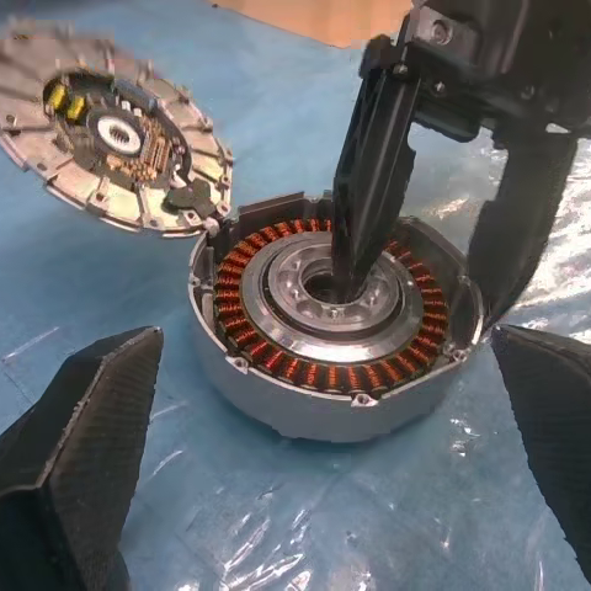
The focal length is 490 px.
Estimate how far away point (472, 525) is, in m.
0.14
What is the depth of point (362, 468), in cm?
14.5
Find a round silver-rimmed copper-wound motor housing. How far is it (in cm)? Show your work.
Position in the image: (325, 369)
Opposite edges: (192, 305), (481, 333)
Apparent span = √((481 − 192)² + (333 − 305)²) = 290 px
Physical span ≈ 8.7 cm
Depth = focal length × physical span / apparent span = 490 × 8.7 / 290 = 14.7 cm
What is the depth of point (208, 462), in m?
0.14
